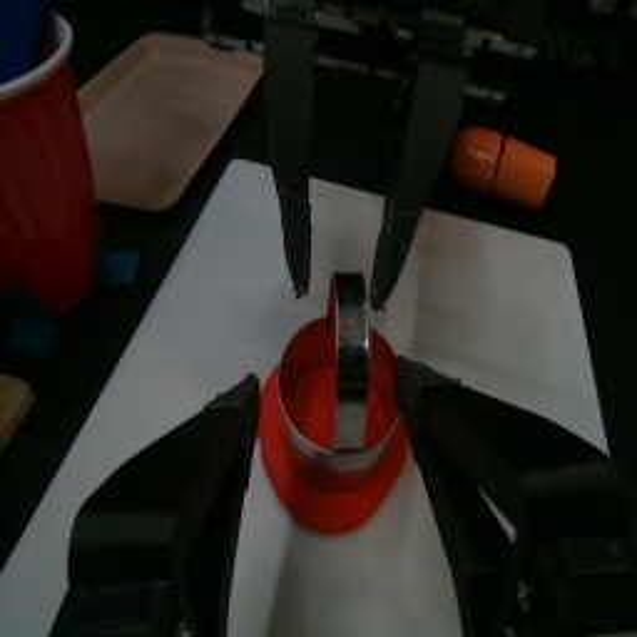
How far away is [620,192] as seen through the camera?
0.307 meters

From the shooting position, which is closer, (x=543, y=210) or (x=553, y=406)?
(x=553, y=406)

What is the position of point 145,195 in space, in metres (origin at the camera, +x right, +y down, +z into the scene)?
(-0.126, -0.068, 0.282)

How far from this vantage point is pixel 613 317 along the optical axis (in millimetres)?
242

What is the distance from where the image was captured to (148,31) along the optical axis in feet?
1.423

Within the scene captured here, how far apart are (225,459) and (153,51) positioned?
409mm

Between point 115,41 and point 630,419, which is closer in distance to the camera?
point 630,419

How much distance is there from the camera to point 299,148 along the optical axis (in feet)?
0.505

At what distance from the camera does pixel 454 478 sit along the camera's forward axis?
116mm

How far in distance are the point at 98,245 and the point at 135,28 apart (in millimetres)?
307

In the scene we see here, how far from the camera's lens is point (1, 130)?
0.518ft

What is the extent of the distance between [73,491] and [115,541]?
136 millimetres

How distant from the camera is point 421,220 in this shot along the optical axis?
281mm

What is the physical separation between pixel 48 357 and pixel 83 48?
0.317 metres

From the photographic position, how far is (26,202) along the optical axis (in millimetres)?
179

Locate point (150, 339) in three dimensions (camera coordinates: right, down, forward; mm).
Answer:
(-96, 9, 221)
